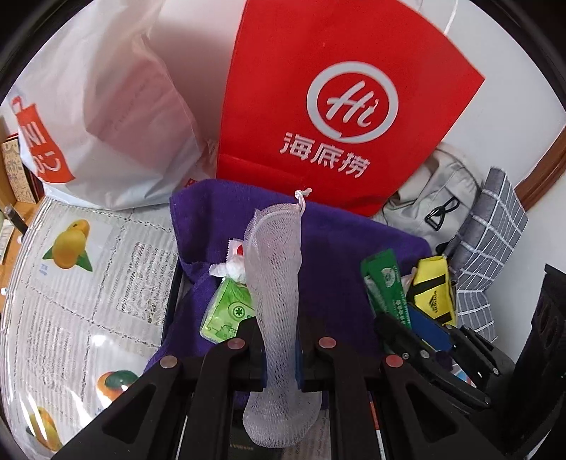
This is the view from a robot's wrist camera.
The camera depth at the white crumpled wad located at (232, 268) is 17.7cm.
Seen from the camera, the red paper bag located at (339, 105) lies at a depth of 15.8cm.
The point at (344, 345) is at a depth of 7.7cm.
The estimated depth of the purple towel located at (339, 255) from the camera is 25.9cm.
The light green packet located at (226, 314) lies at roughly 15.9cm from the camera.
From the camera's viewpoint, the farther of the point at (133, 184) and the point at (282, 432) is the point at (133, 184).
Measured from the camera, the point at (261, 363) is 7.3cm away.
